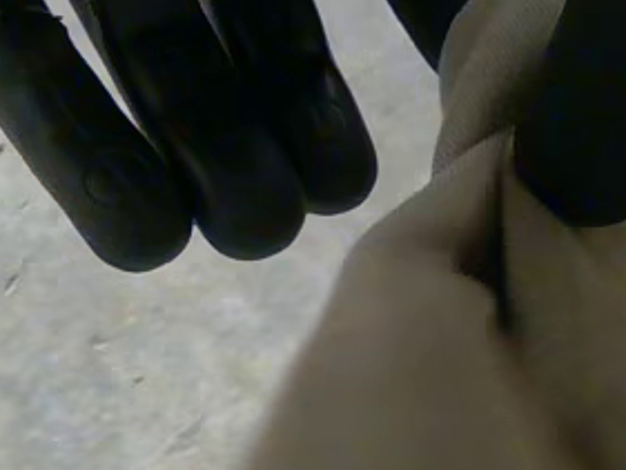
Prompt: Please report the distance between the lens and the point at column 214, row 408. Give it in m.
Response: about 0.460 meters

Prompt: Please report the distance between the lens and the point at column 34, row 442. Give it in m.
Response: about 0.428 meters

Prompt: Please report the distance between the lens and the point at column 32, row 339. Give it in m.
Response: about 0.438 meters

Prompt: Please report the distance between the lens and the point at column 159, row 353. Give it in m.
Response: about 0.456 meters

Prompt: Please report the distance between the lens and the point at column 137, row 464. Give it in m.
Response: about 0.442 meters

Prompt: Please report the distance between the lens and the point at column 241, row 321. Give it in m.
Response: about 0.473 meters

